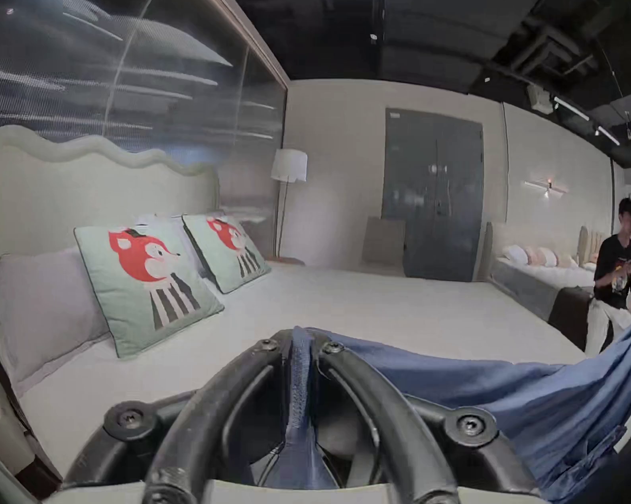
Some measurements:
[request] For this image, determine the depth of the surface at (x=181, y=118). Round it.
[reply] approx. 106 centimeters
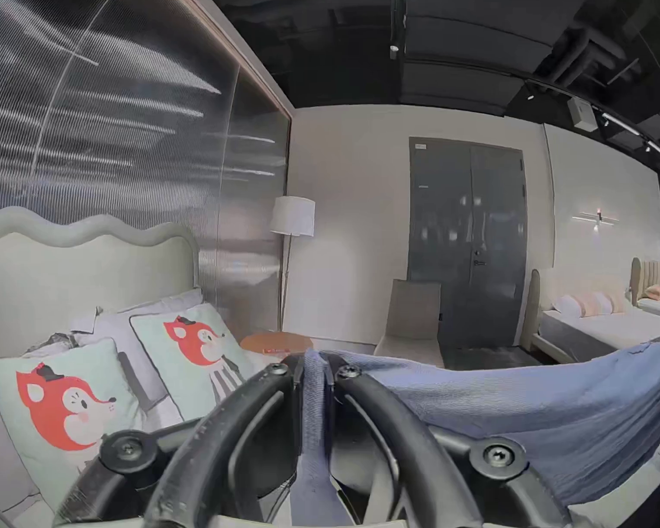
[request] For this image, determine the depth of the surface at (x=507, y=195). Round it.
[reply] approx. 224 centimeters
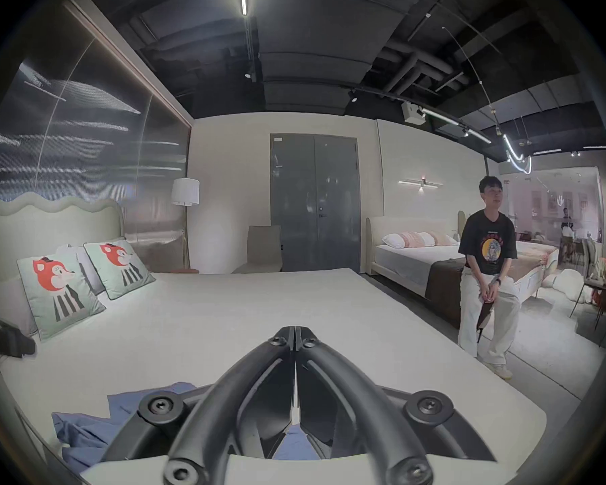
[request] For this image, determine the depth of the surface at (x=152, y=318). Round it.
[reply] approx. 58 centimeters
